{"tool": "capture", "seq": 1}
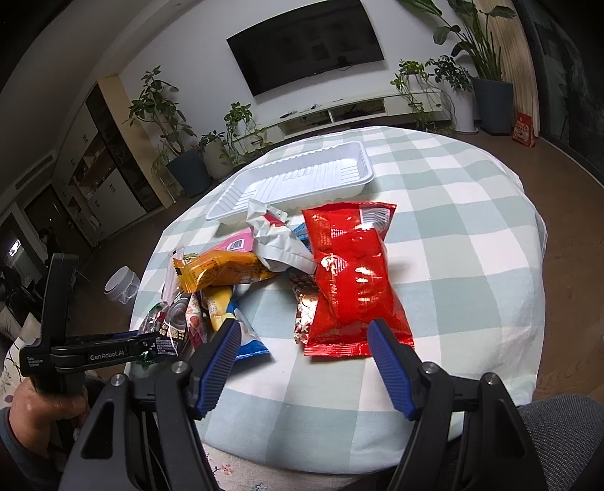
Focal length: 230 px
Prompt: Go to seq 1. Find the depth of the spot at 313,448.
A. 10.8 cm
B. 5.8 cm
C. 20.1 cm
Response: A

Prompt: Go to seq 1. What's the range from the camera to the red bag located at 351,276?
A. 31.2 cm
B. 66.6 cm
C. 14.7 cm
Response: C

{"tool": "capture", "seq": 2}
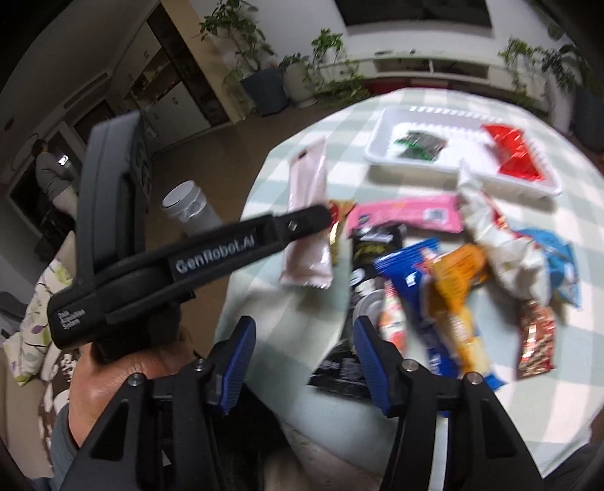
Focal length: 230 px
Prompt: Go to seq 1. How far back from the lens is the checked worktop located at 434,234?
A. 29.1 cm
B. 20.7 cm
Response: B

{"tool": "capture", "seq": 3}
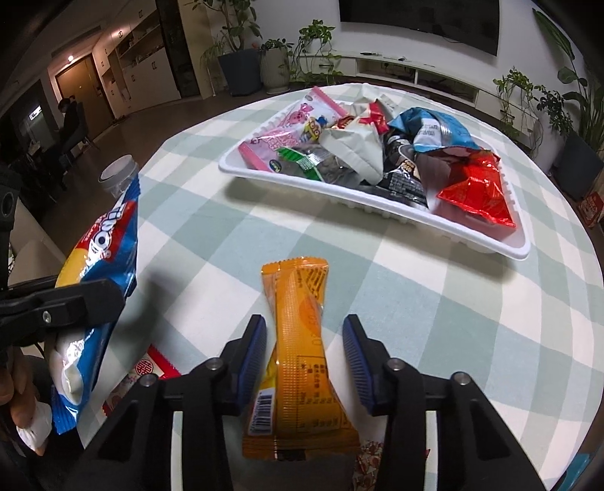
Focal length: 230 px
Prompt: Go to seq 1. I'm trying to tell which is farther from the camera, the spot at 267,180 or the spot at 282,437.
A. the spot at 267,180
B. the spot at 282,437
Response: A

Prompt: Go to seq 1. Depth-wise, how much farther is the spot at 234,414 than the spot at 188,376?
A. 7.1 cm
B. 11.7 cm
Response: A

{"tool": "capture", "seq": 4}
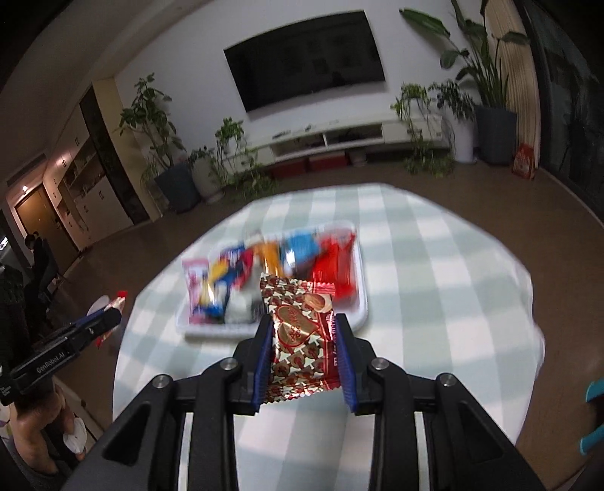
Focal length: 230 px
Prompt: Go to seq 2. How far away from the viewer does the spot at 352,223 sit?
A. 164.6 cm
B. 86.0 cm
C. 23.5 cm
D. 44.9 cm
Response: C

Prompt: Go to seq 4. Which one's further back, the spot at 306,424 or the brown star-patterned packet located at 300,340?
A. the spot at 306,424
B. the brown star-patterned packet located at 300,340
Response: A

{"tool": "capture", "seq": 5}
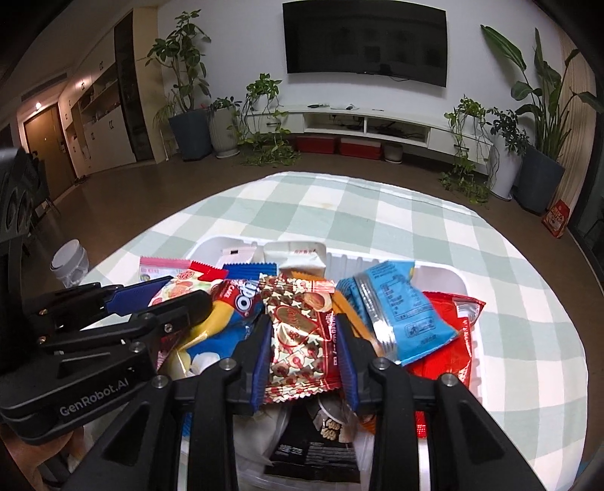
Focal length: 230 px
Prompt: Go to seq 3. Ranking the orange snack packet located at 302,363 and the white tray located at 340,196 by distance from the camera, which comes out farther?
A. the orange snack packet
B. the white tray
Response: B

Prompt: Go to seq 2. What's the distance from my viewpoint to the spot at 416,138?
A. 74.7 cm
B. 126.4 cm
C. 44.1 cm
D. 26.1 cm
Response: D

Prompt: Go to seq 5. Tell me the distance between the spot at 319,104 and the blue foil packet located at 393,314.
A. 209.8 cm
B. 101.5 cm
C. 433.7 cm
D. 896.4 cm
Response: A

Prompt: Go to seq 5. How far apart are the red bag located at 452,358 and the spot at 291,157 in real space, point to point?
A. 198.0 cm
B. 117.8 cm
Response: A

